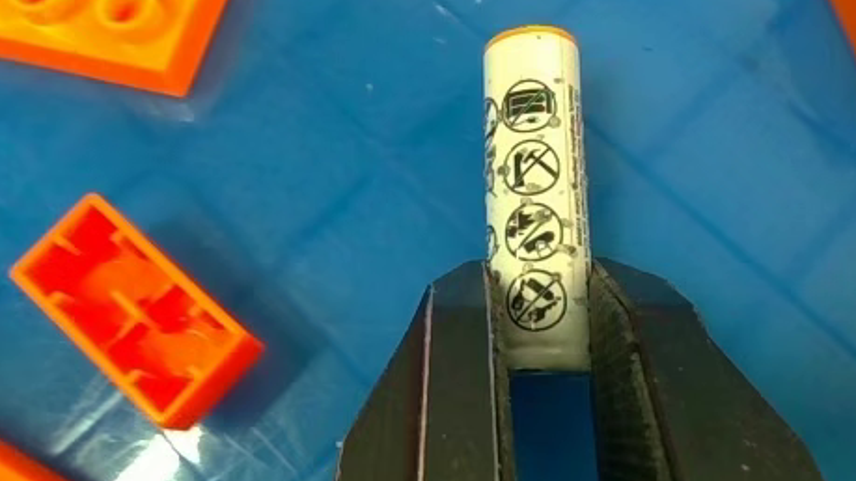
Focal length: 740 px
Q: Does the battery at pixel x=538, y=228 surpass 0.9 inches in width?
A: no
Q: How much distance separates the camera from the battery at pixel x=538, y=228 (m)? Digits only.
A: 0.096
